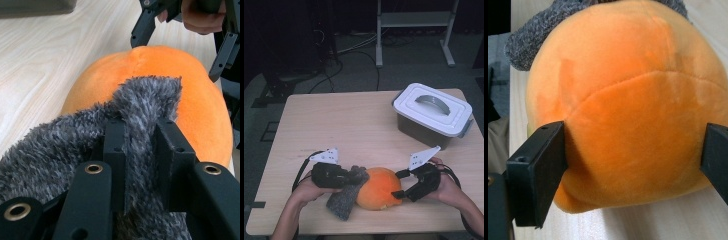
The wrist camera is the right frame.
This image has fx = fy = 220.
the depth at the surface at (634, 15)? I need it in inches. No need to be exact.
Depth: 4 inches.
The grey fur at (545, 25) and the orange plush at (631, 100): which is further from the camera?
The grey fur is farther.
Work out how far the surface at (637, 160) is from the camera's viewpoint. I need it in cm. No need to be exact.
9 centimetres.
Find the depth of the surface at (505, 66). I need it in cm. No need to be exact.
Its depth is about 137 centimetres.
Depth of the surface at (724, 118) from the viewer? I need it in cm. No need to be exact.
10 centimetres or so.
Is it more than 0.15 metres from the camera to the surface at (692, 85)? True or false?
false
